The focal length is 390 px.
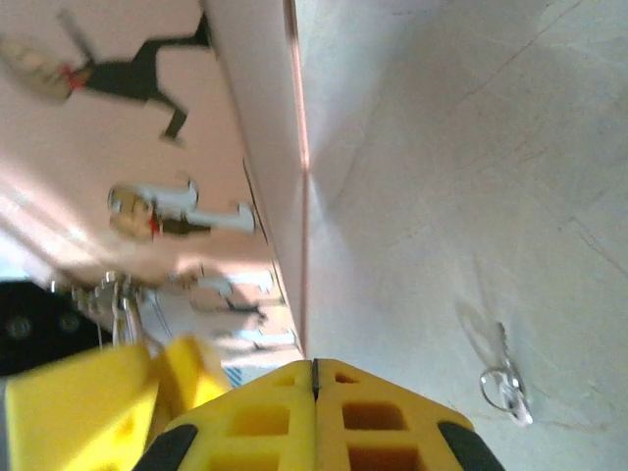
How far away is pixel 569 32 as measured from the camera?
4.49 inches

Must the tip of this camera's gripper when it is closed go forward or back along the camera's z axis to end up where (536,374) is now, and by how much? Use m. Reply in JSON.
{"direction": "forward", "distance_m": 0.032}

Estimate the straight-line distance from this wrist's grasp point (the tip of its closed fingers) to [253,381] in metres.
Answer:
0.02

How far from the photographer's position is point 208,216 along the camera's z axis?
0.10m

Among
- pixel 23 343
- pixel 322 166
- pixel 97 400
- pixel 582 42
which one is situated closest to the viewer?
pixel 97 400

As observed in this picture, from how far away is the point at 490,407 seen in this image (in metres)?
0.14

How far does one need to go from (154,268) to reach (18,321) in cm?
8.1

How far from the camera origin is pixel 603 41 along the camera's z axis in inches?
4.14

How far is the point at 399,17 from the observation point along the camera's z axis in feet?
0.65

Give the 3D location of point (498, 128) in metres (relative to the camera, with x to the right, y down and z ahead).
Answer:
(0.069, -0.039, 0.138)

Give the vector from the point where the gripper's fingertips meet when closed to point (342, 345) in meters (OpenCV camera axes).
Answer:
(0.021, 0.040, 0.171)

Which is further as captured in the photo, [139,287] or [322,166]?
[322,166]

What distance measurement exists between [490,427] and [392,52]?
0.595 ft

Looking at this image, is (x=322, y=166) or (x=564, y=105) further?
(x=322, y=166)

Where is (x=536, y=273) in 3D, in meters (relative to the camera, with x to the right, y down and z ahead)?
(0.074, 0.012, 0.125)

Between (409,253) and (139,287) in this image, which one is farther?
(409,253)

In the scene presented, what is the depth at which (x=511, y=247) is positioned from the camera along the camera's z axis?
5.26 inches

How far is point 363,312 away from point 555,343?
12.6 centimetres

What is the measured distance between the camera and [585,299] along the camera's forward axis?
0.11 metres

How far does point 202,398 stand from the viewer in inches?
3.99

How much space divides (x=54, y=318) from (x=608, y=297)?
20.1 cm

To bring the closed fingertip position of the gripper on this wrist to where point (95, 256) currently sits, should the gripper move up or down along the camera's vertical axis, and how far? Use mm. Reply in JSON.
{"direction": "up", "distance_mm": 29}

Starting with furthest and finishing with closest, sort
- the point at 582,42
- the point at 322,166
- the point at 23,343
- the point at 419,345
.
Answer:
the point at 322,166 → the point at 419,345 → the point at 23,343 → the point at 582,42

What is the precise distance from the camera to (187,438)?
0.199 feet

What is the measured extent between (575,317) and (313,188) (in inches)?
8.91

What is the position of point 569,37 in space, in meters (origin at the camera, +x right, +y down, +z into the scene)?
(0.078, -0.059, 0.114)
